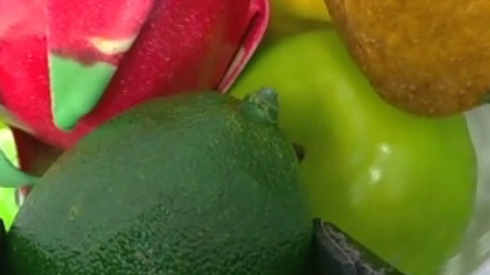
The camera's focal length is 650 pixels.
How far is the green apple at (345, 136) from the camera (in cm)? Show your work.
Actual span ≈ 7.0 cm
Opposite edges: (245, 70), (469, 219)
Span in the image = √((469 - 245)² + (219 - 70)²) = 269 px
Depth = focal length × actual span / span in the image = 650 × 7.0 / 269 = 16.9 cm
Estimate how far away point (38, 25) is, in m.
0.14
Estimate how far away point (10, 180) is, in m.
0.17
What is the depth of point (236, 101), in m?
0.14
